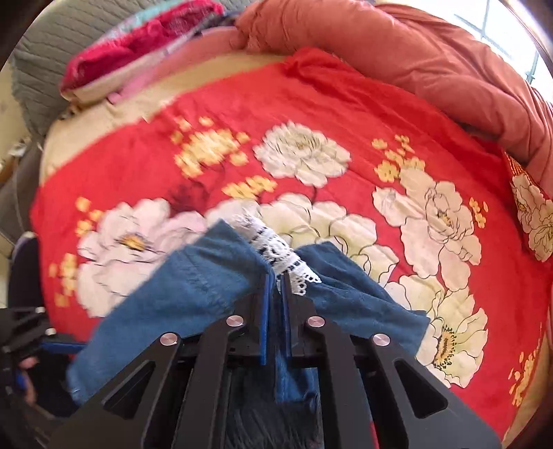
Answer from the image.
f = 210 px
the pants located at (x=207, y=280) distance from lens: 11 centimetres
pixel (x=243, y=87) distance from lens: 32 centimetres
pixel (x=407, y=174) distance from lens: 23 centimetres
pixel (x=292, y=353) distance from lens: 6 centimetres
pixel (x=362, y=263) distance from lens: 17 centimetres
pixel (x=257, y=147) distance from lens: 24 centimetres
